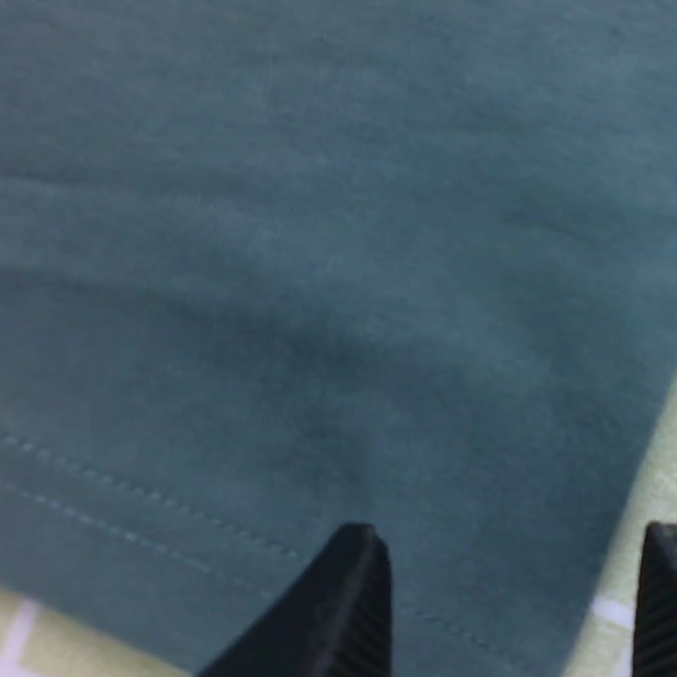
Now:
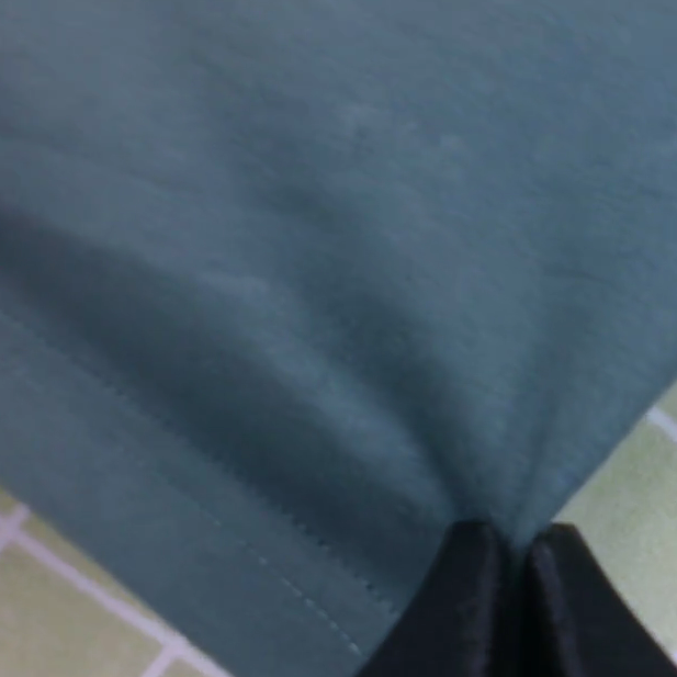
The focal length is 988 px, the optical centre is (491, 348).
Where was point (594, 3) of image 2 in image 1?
out of view
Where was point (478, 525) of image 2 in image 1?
on the gripper
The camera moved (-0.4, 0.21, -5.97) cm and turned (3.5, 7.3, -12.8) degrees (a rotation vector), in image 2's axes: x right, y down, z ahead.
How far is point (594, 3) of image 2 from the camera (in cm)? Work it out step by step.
Match in image 1: out of view, so can't triangulate
Estimated depth ≈ 16.7 cm
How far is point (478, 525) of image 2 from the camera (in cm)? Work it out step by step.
Match in image 1: it moves with the camera, so can't triangulate
Estimated depth ≈ 11.4 cm
